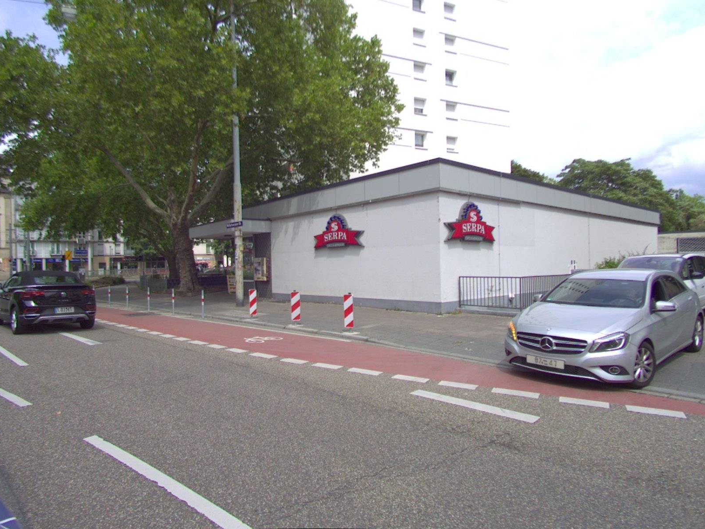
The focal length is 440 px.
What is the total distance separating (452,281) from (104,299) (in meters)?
9.41

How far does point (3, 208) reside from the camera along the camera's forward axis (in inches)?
2919

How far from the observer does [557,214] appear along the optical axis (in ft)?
60.4

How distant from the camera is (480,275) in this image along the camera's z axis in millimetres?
14388

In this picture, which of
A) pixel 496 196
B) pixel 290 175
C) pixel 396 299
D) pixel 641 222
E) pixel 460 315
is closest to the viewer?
pixel 460 315

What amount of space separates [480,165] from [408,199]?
2.63 meters

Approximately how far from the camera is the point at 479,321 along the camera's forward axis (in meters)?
11.3

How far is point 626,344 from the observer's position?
19.1 ft

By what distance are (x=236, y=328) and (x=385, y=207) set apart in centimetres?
640

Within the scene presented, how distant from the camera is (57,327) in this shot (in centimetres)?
1014

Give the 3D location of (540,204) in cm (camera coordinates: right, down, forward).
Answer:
(716, -224, 1740)

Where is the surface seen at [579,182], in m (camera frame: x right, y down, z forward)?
(35.75, -12.66, 72.55)

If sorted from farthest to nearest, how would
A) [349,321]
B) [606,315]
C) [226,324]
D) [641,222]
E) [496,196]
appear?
[641,222] → [496,196] → [226,324] → [349,321] → [606,315]

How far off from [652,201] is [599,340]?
231ft

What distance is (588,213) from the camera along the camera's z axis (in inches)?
813

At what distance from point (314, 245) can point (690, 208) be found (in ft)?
240

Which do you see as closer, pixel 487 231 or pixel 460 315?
pixel 460 315

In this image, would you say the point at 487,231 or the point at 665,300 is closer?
the point at 665,300

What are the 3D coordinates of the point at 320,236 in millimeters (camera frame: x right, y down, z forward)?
(-1213, -1018, 16780)

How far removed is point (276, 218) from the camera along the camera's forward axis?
63.2 feet

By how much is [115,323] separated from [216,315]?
3.19 metres

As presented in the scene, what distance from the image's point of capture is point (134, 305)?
57.8 feet

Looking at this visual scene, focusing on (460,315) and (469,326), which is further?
(460,315)
